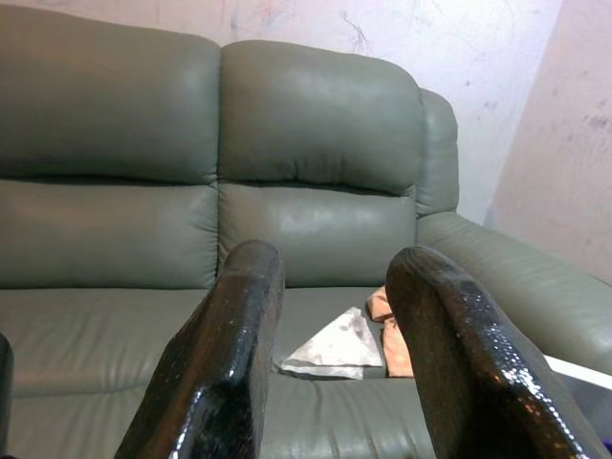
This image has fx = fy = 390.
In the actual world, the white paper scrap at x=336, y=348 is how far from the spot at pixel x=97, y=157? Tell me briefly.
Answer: About 66.2 centimetres.
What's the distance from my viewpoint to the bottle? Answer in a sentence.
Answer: There isn't a bottle in this view.
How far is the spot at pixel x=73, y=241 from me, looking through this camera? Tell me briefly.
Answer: Estimated at 83.2 centimetres.
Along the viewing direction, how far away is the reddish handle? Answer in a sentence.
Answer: There isn't a reddish handle in this view.
